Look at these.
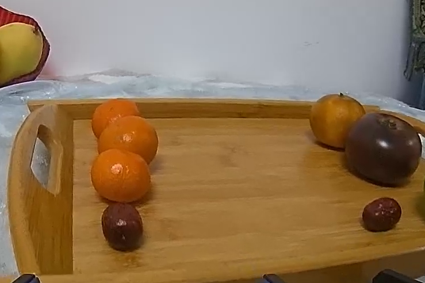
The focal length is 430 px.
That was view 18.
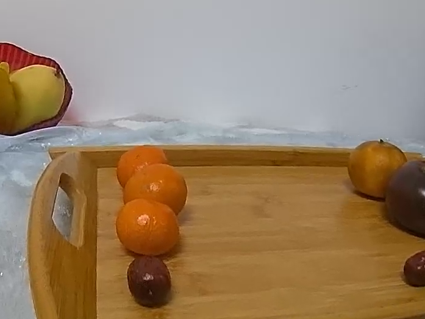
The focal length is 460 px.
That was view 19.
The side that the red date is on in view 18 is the left.
